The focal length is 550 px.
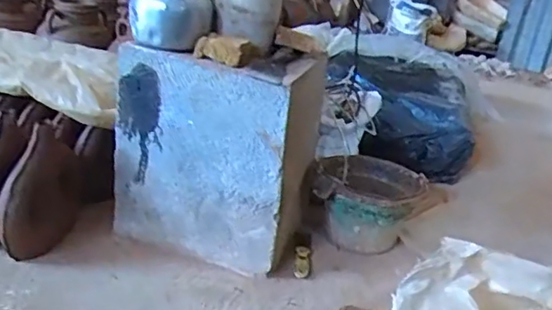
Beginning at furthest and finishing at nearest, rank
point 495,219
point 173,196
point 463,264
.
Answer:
point 495,219, point 173,196, point 463,264

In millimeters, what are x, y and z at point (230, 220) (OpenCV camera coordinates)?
(-90, 131, 1100)

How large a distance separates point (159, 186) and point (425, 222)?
674 mm

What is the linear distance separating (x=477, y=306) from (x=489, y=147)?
1180mm

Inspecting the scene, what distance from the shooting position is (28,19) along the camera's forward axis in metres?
2.015

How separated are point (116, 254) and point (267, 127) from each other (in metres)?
0.447

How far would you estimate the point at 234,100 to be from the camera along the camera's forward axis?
1006mm

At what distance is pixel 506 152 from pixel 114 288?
1.446m

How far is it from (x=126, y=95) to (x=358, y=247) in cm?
59.0

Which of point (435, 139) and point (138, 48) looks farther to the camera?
point (435, 139)

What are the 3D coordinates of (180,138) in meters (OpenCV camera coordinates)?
(-0.183, -0.032, 1.062)

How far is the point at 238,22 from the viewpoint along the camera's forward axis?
3.411 feet

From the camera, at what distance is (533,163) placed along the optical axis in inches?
74.51

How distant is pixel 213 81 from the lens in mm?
1009

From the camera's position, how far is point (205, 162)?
106.3cm

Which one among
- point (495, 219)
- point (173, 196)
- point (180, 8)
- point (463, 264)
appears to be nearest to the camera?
point (463, 264)

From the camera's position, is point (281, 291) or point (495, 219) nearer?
point (281, 291)

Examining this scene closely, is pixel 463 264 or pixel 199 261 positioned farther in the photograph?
pixel 199 261

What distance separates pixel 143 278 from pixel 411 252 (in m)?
0.598

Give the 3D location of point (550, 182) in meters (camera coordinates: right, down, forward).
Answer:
(0.877, 0.088, 1.762)

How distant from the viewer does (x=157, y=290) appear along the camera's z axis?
104.1 cm

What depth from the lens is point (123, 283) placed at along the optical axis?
3.419 ft

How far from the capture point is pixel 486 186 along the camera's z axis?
169.0 cm
